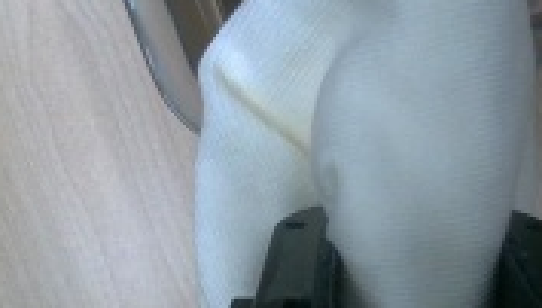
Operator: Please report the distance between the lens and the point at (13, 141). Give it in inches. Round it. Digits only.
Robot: 9
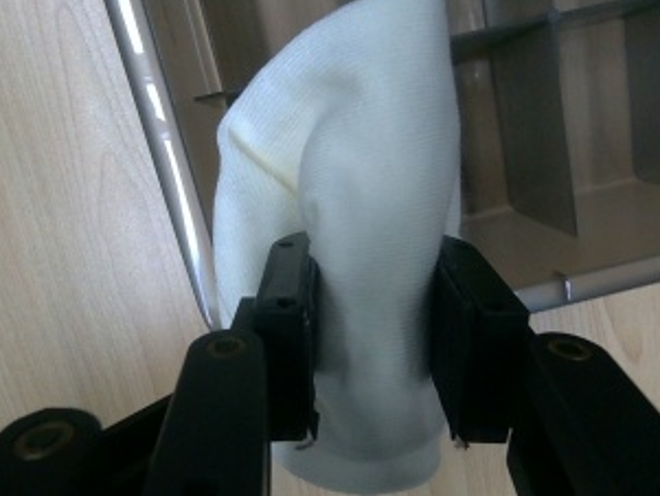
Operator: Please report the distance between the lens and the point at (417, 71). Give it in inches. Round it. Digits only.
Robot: 3
